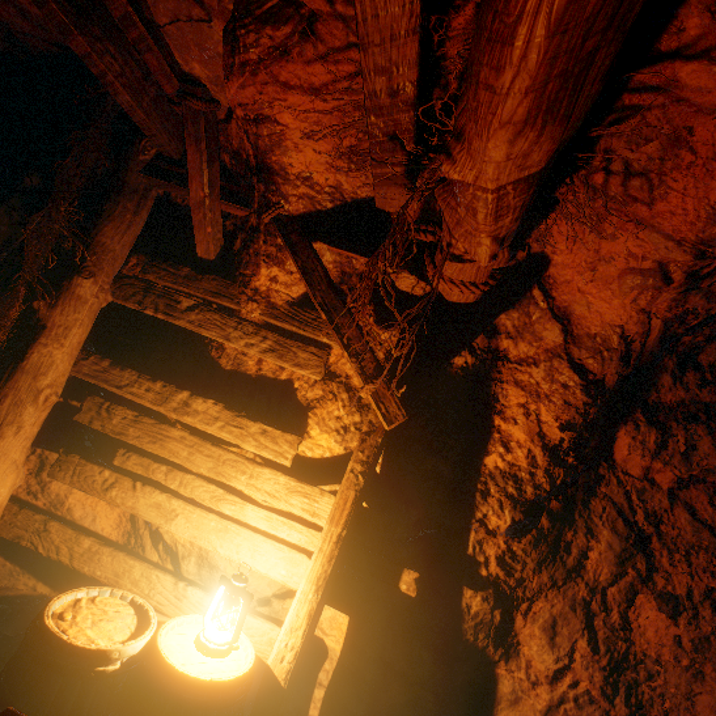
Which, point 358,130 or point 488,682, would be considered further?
point 488,682

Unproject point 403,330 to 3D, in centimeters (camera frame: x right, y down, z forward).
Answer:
(34, -20, 305)

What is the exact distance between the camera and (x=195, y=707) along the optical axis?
2198 millimetres

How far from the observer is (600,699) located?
3156mm

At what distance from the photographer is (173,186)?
11.4 ft

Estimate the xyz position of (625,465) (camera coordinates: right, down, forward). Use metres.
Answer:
(2.10, 0.84, 3.25)

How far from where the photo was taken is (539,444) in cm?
315

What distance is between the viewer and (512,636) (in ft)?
10.9

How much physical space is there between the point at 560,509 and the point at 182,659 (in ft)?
9.01

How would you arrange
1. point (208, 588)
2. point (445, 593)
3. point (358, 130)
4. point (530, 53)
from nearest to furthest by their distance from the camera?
point (530, 53)
point (358, 130)
point (445, 593)
point (208, 588)

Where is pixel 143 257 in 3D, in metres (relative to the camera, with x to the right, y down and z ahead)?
(-2.00, -0.94, 3.94)

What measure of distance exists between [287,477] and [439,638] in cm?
174

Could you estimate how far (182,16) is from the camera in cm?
237

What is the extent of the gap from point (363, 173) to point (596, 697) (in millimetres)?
4244

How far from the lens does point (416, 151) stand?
2.42 m

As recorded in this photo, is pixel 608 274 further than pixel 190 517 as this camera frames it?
No

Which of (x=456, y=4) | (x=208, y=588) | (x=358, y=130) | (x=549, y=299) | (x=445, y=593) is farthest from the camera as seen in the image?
(x=208, y=588)

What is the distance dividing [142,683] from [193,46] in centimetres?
363

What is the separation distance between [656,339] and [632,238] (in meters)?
0.89

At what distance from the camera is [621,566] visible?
321 cm

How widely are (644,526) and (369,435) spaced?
2.28 meters

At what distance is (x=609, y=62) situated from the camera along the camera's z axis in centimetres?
110

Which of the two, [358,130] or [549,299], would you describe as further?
[549,299]
